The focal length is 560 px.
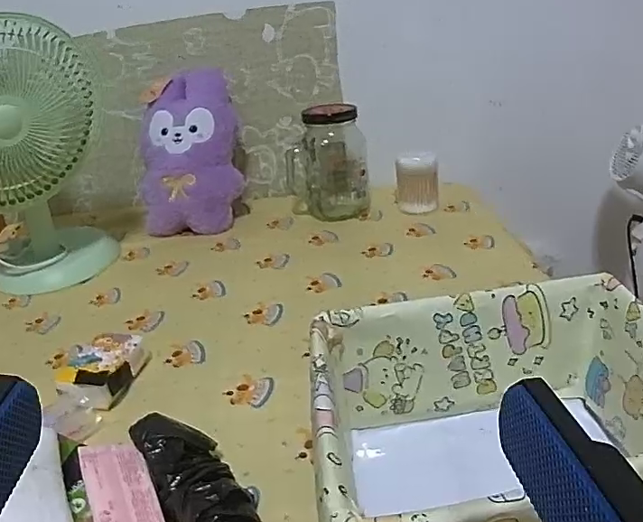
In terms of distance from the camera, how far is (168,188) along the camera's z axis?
68.8cm

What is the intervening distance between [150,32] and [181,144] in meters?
0.180

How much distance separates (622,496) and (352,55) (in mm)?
745

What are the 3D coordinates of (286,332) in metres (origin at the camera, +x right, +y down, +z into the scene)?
(-0.030, 0.063, 0.484)

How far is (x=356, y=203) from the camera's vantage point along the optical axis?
2.346 ft

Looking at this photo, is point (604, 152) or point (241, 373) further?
point (604, 152)

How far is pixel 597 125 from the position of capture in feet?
2.667

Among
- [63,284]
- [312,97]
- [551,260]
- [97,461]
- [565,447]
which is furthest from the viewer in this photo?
[551,260]

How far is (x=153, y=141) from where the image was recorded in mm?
692

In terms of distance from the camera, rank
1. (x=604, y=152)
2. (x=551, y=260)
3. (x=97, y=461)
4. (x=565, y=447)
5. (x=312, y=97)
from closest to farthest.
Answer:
(x=565, y=447) → (x=97, y=461) → (x=312, y=97) → (x=604, y=152) → (x=551, y=260)

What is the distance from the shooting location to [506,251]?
58.8 centimetres

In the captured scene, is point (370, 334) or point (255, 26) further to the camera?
point (255, 26)

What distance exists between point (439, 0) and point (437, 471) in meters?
0.648

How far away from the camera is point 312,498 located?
0.313 metres

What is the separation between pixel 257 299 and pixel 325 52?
387 mm

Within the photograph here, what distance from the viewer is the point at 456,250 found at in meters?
0.602

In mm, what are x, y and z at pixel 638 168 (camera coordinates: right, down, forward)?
(437, -118, 666)

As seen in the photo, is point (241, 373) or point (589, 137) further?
point (589, 137)

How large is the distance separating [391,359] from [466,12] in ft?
1.976

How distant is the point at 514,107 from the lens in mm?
791

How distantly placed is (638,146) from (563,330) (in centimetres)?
48.9

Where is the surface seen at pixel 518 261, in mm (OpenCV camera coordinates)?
(208, 3, 562)

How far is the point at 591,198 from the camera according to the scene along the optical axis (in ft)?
2.833
